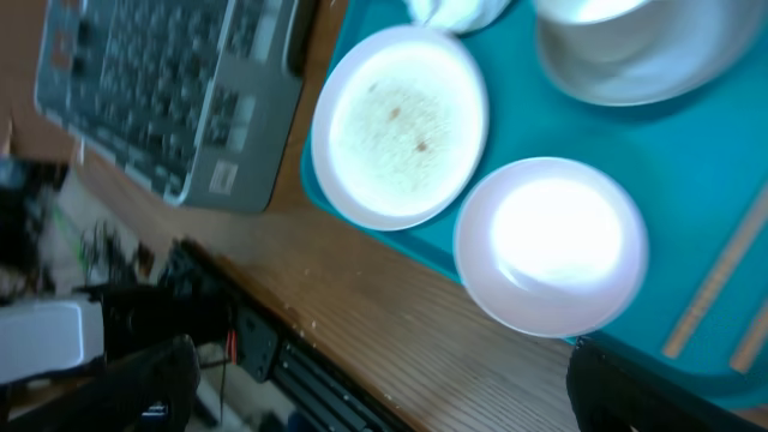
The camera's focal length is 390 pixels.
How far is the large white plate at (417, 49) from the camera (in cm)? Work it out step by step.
True span ≈ 18.6 cm
Opposite edges: (366, 227), (432, 30)
Span in pixels = √((432 - 366)² + (227 - 30)²) = 208 px
Distance = focal length · true span / span in pixels = 390 · 18.6 / 208 = 34.9 cm
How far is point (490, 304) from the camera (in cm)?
28.3
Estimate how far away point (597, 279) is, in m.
0.270
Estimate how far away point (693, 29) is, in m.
0.241
